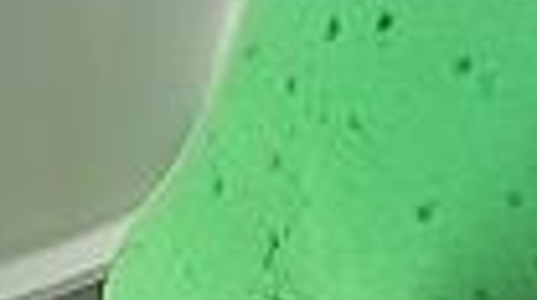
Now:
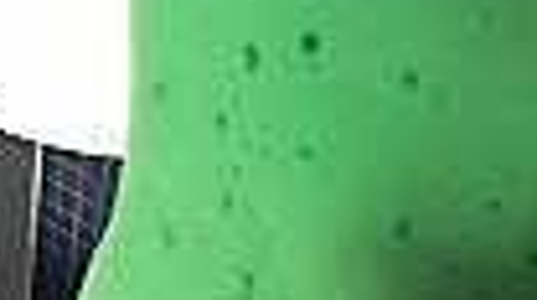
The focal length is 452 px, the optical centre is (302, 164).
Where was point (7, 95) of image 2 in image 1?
out of view
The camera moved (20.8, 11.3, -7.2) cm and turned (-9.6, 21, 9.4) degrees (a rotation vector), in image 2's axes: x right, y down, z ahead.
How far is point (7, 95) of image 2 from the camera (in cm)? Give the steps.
Match in image 1: out of view, so can't triangulate
Depth by eye ≈ 22.4 cm
